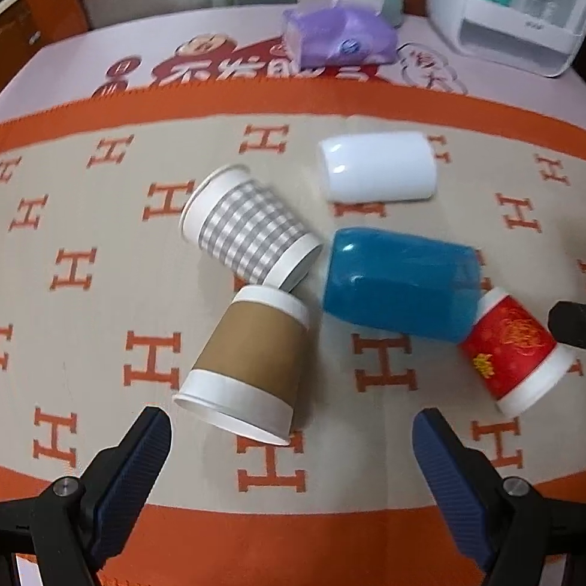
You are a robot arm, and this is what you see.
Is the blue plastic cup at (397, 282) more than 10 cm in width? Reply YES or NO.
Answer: NO
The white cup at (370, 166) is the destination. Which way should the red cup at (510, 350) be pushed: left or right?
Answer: left
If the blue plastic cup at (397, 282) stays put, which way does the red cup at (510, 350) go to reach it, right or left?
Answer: left
